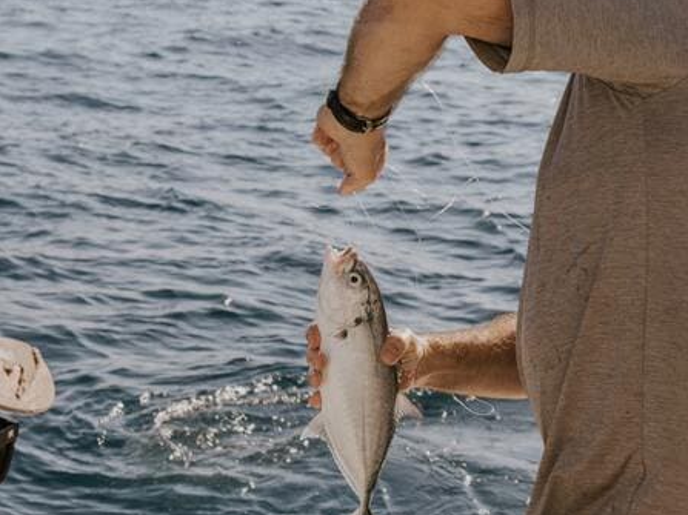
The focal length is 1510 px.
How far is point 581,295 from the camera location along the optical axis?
2617 millimetres

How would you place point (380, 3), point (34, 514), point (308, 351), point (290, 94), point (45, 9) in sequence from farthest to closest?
point (45, 9)
point (290, 94)
point (34, 514)
point (308, 351)
point (380, 3)

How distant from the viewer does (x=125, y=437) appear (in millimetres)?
7747

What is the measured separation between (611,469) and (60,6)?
2774cm

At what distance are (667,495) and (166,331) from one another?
24.4ft

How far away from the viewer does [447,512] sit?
22.7 ft

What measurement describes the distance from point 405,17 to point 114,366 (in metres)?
6.70

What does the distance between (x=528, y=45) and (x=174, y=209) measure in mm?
11061

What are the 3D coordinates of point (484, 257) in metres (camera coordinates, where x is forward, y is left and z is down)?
(11.92, -1.10, 0.00)

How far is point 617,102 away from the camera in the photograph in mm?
2554

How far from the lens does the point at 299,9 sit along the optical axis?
3209cm

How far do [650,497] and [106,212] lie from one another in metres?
10.9

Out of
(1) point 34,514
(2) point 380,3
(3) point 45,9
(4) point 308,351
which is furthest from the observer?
(3) point 45,9

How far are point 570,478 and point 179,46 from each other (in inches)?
902

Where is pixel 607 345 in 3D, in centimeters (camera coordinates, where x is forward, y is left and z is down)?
(258, -45, 15)

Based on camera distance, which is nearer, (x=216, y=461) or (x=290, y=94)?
(x=216, y=461)

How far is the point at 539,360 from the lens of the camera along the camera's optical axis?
107 inches

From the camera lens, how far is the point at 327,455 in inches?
299

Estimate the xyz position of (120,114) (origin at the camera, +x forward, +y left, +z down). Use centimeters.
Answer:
(1802, 265, -170)

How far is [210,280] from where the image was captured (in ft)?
36.2

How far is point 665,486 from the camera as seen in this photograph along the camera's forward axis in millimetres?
2550

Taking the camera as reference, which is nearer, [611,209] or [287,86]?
[611,209]

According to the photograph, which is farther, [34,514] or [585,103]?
[34,514]
